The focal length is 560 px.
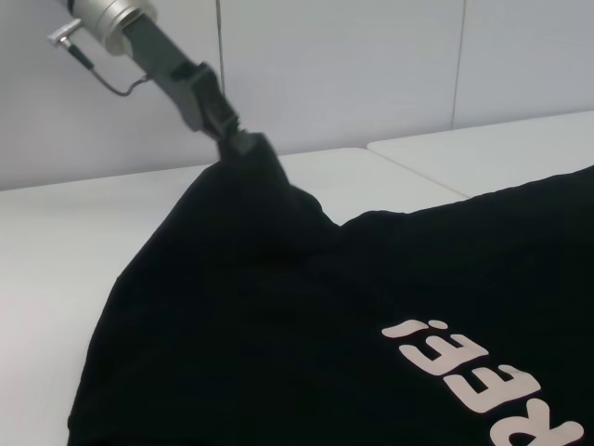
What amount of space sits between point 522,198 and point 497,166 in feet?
0.43

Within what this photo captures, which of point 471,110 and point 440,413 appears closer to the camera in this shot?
point 440,413

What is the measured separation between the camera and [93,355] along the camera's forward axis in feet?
1.25

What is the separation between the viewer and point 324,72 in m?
0.82

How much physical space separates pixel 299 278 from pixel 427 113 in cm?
54.9

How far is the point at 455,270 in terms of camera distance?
1.591ft

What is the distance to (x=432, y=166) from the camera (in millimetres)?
763

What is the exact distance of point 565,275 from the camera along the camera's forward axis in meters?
0.48

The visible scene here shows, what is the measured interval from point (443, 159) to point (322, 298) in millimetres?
425

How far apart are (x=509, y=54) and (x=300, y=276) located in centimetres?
66.4

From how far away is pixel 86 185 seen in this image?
71.0 cm

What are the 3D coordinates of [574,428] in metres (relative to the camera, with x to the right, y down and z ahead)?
(0.150, 0.113, 0.313)

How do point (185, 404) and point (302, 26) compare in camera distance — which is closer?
point (185, 404)

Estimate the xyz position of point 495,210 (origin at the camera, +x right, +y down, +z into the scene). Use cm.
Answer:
(20.7, -1.5, 60.7)

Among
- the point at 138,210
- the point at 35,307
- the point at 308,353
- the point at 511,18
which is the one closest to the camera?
the point at 308,353

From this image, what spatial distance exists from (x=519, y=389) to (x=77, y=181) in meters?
0.59

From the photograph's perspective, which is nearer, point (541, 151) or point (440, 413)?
point (440, 413)

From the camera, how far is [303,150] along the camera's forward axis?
2.803ft

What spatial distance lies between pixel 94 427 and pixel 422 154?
0.61 metres

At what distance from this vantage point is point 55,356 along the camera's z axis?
38.7 cm

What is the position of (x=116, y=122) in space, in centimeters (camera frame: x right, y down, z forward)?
(-24.2, -13.2, 73.4)

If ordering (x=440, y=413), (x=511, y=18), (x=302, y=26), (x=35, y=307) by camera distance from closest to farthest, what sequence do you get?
1. (x=440, y=413)
2. (x=35, y=307)
3. (x=302, y=26)
4. (x=511, y=18)

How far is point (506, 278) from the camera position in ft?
1.55
